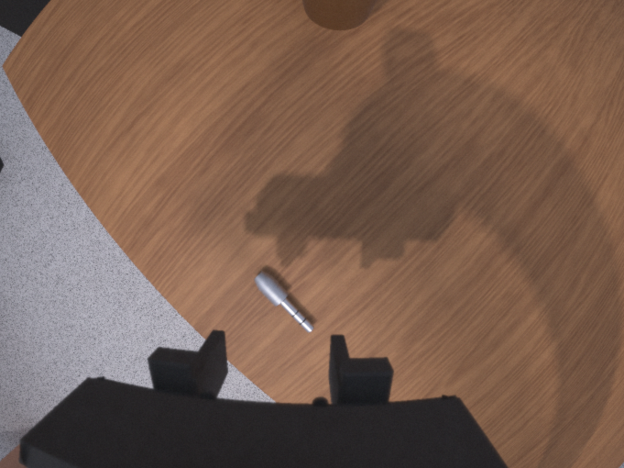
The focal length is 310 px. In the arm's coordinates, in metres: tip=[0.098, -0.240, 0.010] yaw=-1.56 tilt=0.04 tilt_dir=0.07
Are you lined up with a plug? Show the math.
Plug: pixel (279, 297)
Where the gripper would land: (288, 304)
Gap right in the image ~ -0.006 m
Gap up in the image ~ 0.005 m
Image right, in the arm's axes = (cos(yaw), sin(yaw)) = (cos(-1.56), sin(-1.56)) = (0.011, -1.000)
Image up, in the arm's axes = (-sin(yaw), cos(yaw)) = (1.000, 0.011)
Move = gap right * image right + gap up * image up = -0.006 * (0.011, -1.000) + 0.005 * (1.000, 0.011) = (0.005, 0.006) m
Goal = tip + move = (0.098, -0.240) + (0.005, 0.006) = (0.103, -0.234) m
Distance to move = sqrt(0.005**2 + 0.006**2) = 0.008 m
Lined up (within 0.02 m)? 0.008 < 0.02, so yes
